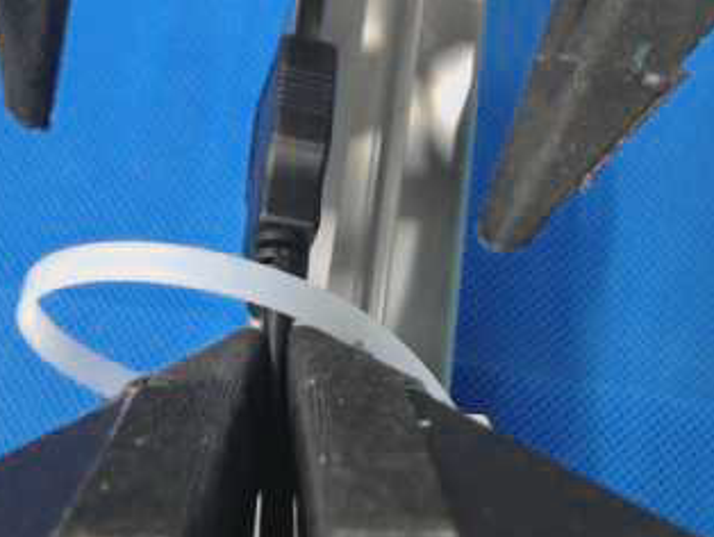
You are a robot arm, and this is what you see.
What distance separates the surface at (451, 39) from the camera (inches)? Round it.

Depth: 9 in.

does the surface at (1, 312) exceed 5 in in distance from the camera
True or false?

true

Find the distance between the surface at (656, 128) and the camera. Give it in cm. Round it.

That's 26 cm.

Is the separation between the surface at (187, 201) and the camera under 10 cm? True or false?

false

